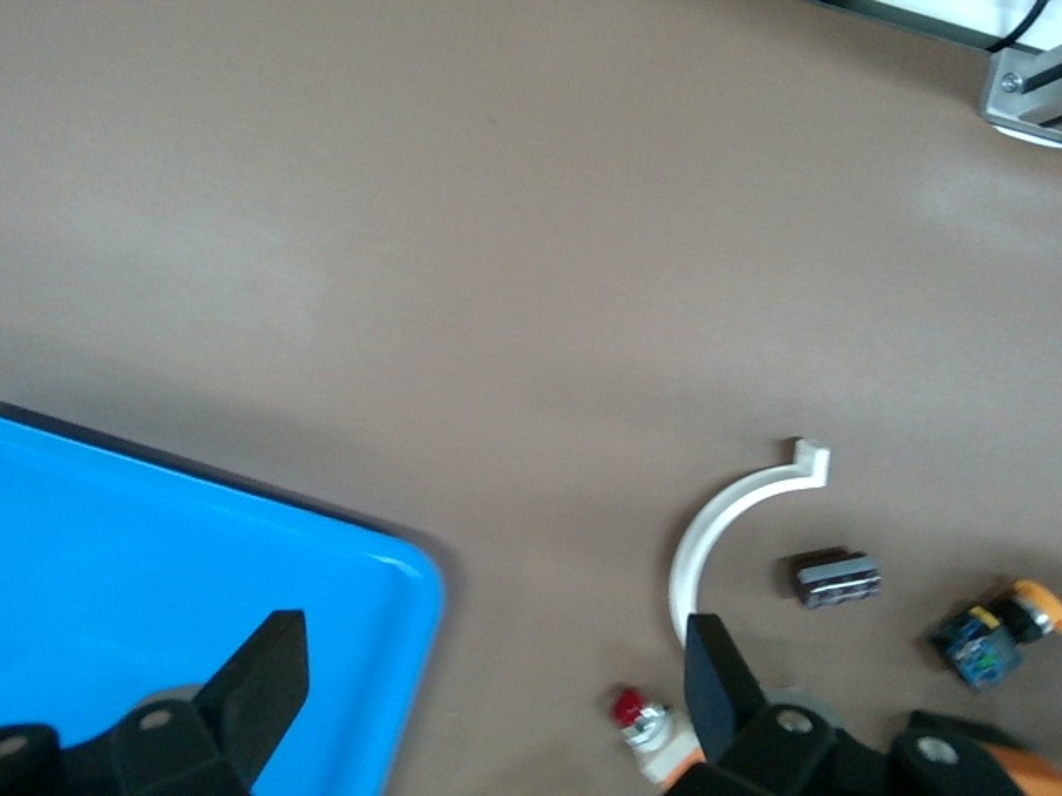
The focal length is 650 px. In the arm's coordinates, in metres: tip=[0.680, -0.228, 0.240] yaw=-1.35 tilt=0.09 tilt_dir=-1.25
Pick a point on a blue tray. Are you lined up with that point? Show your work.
Blue tray: at (141, 567)
Spot straight below the gripper: (485, 474)
Offset right in the image: about -0.211 m
Offset up in the image: about -0.050 m
Image right, in the arm's axes = (cos(yaw), sin(yaw)) = (cos(-1.35), sin(-1.35)) = (0.219, -0.976)
Image up, in the arm's axes = (-sin(yaw), cos(yaw)) = (0.976, 0.219)
Move = offset right * image right + offset up * image up = -0.211 * (0.219, -0.976) + (-0.050) * (0.976, 0.219) = (-0.095, 0.195) m
Target = tip + move = (0.680, -0.228) + (-0.095, 0.195) = (0.585, -0.033) m
Distance to move = sqrt((-0.095)^2 + 0.195^2) = 0.217 m
Lined up (within 0.02 m)? 0.217 >= 0.02, so no
